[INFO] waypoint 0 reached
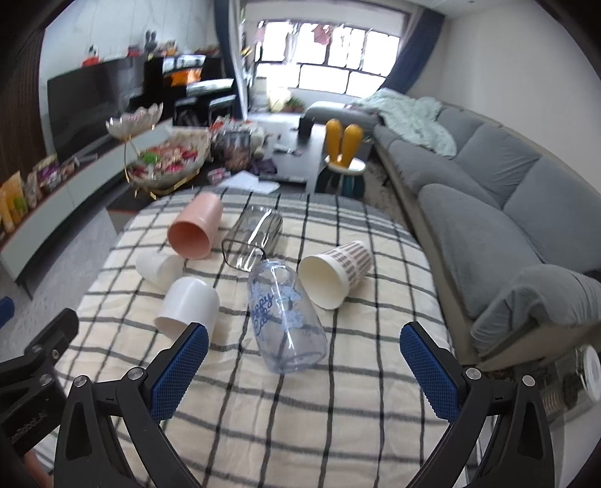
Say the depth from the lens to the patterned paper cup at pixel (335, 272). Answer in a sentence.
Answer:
From the lens, the patterned paper cup at pixel (335, 272) is about 25.9cm away.
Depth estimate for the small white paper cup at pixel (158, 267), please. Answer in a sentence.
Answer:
The estimated depth of the small white paper cup at pixel (158, 267) from the camera is 25.5cm.
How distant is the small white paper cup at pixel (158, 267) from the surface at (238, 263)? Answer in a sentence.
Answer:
A straight line from the surface at (238, 263) to the small white paper cup at pixel (158, 267) would be 12.1cm long.
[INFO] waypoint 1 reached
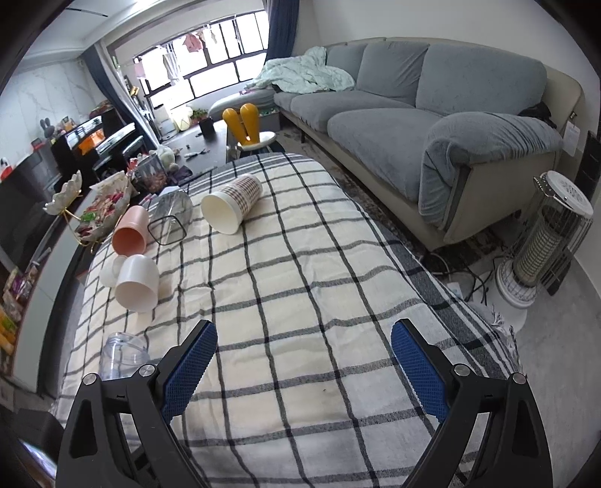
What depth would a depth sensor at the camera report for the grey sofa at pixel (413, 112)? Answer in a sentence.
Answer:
The camera is separated from the grey sofa at pixel (413, 112) by 88.3cm.
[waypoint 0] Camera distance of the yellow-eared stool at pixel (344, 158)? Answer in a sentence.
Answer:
Measured from the camera, the yellow-eared stool at pixel (344, 158) is 122.5cm away.
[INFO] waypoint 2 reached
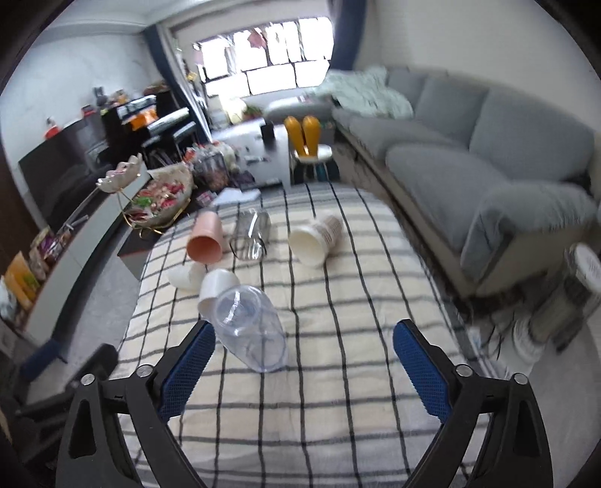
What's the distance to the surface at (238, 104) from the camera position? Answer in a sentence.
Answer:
The surface at (238, 104) is at a depth of 367.6cm.
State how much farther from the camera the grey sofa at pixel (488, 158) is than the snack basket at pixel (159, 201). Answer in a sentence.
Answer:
The distance from the camera to the grey sofa at pixel (488, 158) exceeds that to the snack basket at pixel (159, 201) by 17.0cm.
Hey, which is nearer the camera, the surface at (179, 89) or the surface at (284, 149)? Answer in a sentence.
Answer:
Of the surface at (179, 89) and the surface at (284, 149), the shallower in depth is the surface at (284, 149).
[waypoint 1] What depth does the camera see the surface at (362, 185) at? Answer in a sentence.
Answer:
Relative to the camera, the surface at (362, 185) sits at a depth of 118.6cm.
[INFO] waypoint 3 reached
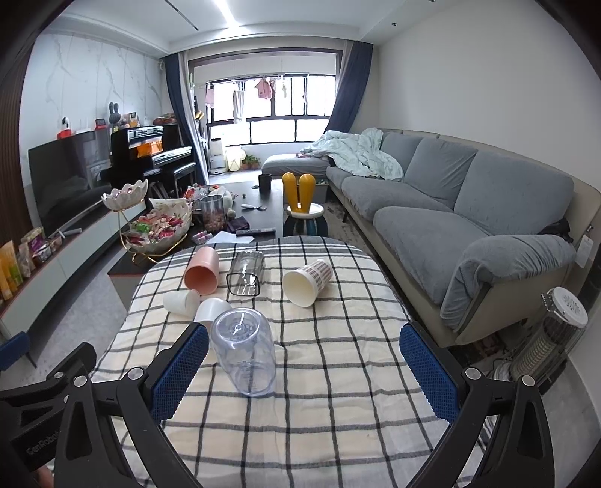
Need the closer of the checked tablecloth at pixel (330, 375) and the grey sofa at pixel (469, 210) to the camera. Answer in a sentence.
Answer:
Between the grey sofa at pixel (469, 210) and the checked tablecloth at pixel (330, 375), the nearer to the camera turns out to be the checked tablecloth.
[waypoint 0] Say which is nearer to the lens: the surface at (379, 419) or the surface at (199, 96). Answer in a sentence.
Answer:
Between the surface at (379, 419) and the surface at (199, 96), the lens is nearest to the surface at (379, 419).
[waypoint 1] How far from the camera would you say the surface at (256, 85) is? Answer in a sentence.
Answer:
The surface at (256, 85) appears at a camera distance of 209.4cm.
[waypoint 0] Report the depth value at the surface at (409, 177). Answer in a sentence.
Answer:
The surface at (409, 177) appears at a camera distance of 107.8cm.
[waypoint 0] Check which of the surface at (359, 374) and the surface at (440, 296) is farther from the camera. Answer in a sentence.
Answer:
Of the surface at (359, 374) and the surface at (440, 296), the one farther from the camera is the surface at (440, 296).
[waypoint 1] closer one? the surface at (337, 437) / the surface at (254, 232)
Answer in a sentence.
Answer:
From the camera's viewpoint, the closer of the surface at (337, 437) and the surface at (254, 232) is the surface at (337, 437).
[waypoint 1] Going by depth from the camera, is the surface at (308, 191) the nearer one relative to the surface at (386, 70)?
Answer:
Yes
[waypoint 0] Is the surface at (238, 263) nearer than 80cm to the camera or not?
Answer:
Yes
